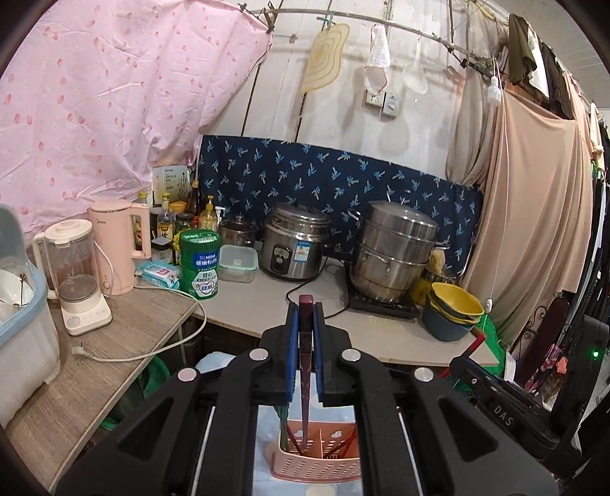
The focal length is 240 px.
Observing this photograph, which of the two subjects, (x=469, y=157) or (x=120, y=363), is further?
(x=469, y=157)

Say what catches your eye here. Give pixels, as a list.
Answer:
- pink basket (318, 456)
- dark chopstick (305, 343)

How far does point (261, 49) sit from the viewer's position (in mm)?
884

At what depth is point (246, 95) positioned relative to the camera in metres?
1.022

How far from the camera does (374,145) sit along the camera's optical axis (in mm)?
1057

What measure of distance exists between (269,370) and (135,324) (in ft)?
1.808

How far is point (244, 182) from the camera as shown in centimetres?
108.4

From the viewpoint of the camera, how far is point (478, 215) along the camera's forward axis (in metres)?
0.934

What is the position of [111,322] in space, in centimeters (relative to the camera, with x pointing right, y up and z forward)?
(-46.8, -18.1, 39.7)

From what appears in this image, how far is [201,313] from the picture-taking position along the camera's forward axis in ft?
1.940

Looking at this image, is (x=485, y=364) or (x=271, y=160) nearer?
(x=485, y=364)

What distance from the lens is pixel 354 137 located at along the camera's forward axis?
1.055 meters

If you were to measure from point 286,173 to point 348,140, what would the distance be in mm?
354

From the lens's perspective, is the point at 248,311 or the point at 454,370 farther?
the point at 248,311

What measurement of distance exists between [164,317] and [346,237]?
2.846 feet

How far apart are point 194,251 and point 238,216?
511 mm

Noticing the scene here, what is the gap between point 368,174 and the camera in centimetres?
99.2

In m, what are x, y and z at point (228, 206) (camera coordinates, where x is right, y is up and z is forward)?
(-0.394, 0.209, 1.146)
